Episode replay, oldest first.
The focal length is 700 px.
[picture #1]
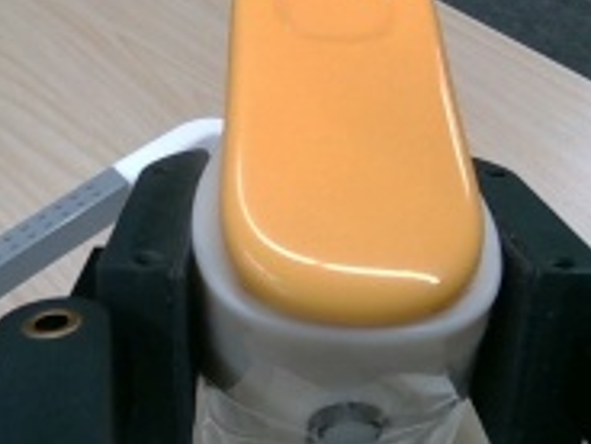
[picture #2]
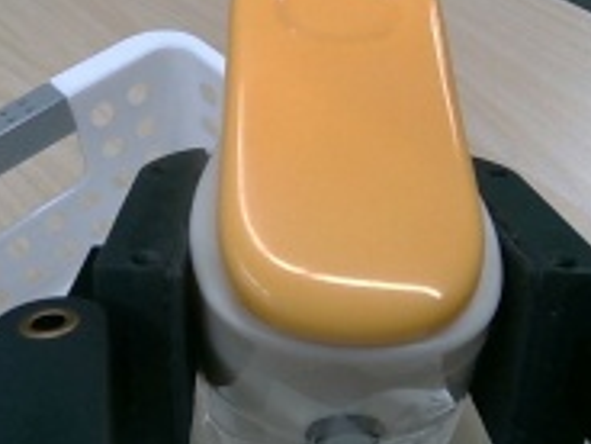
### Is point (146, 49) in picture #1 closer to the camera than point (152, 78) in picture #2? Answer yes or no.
No

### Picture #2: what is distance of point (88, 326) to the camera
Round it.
7 centimetres

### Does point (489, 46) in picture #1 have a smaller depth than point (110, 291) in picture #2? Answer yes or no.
No

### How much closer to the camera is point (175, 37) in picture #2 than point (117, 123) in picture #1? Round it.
13 centimetres

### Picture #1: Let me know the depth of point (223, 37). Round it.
41 centimetres

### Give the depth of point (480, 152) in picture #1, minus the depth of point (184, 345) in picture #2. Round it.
28 centimetres

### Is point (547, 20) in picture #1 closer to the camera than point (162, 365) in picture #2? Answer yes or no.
No

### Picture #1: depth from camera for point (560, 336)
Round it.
8 centimetres

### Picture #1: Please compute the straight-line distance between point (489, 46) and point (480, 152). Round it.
9 centimetres

